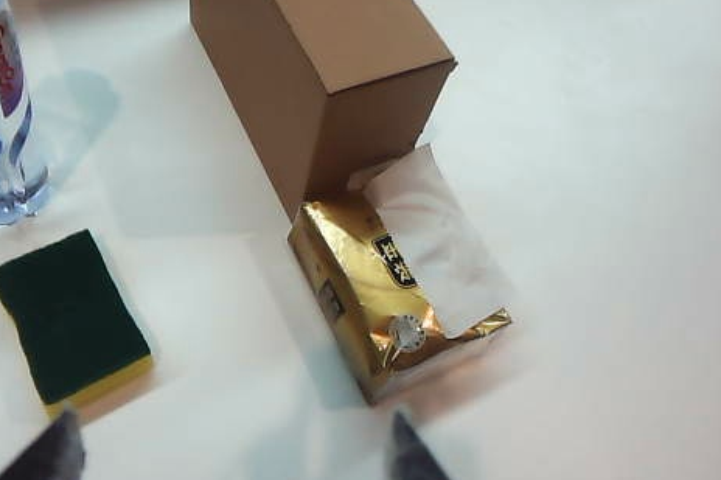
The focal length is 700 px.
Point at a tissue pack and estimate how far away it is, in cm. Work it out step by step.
Location: (383, 317)
Endpoints: (357, 193), (442, 368)
Size in pixels = √((442 − 357)² + (368 − 193)²) = 195 px
Actual size ≈ 13.0 cm
Depth = focal length × actual size ÷ size in pixels = 700 × 13.0 ÷ 195 = 46.7 cm
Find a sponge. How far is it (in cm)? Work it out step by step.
Location: (81, 340)
Endpoints: (40, 249), (103, 393)
Size in pixels = √((103 − 40)² + (393 − 249)²) = 157 px
Actual size ≈ 10.4 cm
Depth = focal length × actual size ÷ size in pixels = 700 × 10.4 ÷ 157 = 46.4 cm
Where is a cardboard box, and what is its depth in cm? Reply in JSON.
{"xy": [327, 56], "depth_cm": 42.0}
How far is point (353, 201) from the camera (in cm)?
50.1
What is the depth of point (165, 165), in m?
0.564
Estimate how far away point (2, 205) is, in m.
0.501
